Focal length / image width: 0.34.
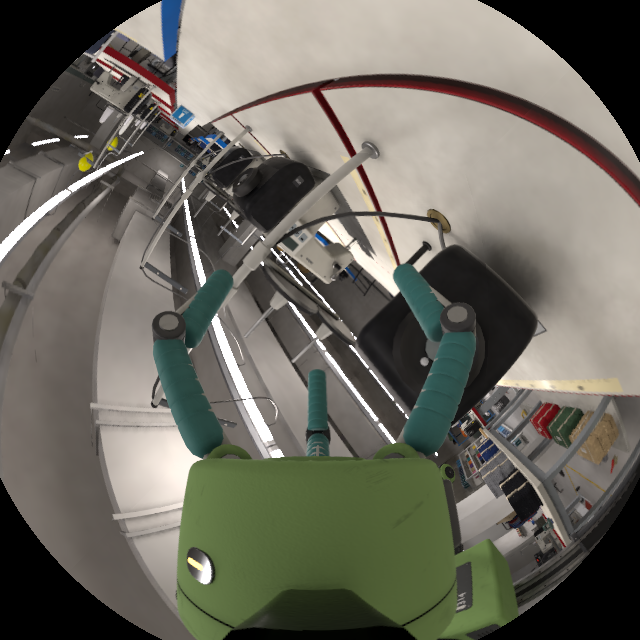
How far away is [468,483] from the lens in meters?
3.107

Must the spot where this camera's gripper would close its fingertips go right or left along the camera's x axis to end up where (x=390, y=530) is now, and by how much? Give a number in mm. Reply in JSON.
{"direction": "right", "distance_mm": 16}

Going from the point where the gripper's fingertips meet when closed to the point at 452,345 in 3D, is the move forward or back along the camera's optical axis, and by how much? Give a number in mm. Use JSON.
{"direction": "back", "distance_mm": 69}

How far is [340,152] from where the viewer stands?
314 mm

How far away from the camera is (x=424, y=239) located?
1.193 feet

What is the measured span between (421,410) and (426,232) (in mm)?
373

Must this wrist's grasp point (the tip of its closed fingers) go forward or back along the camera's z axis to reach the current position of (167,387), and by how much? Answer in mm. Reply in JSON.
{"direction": "back", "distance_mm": 75}

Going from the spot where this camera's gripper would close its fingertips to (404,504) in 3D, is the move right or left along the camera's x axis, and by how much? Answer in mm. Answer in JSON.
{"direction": "right", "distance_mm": 19}

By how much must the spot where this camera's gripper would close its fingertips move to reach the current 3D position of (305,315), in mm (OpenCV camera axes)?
(-629, -194, 9243)

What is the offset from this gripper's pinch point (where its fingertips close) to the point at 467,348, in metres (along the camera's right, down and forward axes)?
(0.052, 0.012, -0.071)

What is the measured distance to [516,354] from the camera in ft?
0.487

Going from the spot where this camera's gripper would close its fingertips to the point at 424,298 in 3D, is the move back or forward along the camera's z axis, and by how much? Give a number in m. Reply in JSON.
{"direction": "back", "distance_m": 0.048}

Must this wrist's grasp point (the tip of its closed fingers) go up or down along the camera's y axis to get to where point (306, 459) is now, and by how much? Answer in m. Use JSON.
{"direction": "down", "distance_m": 0.040}

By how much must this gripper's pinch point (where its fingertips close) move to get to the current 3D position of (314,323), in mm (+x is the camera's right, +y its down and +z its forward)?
(-241, 158, 9412)

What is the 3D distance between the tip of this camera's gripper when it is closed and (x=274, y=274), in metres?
0.179

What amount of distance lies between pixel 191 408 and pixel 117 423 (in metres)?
1.404

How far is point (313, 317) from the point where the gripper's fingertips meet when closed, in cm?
966.0

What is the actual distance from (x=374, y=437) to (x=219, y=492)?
429.9 centimetres

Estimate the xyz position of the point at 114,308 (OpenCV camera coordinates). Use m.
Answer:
(-1.700, -0.095, 1.200)

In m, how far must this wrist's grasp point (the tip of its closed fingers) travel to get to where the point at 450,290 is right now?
0.158
